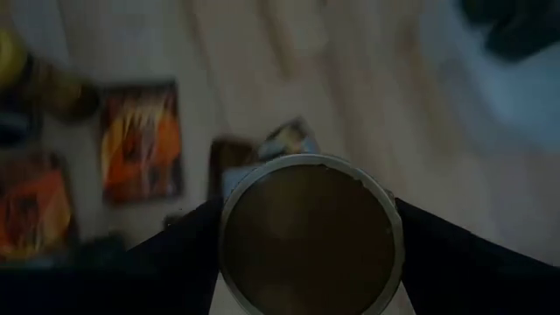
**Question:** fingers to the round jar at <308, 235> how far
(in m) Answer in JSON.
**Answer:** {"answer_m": 0.020}

